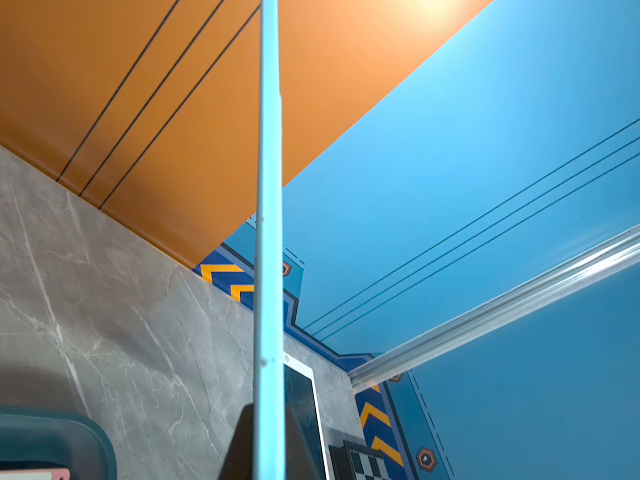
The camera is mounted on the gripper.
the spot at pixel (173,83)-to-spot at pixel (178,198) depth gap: 103 mm
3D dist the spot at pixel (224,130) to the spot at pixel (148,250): 240 mm
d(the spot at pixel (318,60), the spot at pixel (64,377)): 488 mm
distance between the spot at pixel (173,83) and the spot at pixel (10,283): 311 mm
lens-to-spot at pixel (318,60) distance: 441 mm
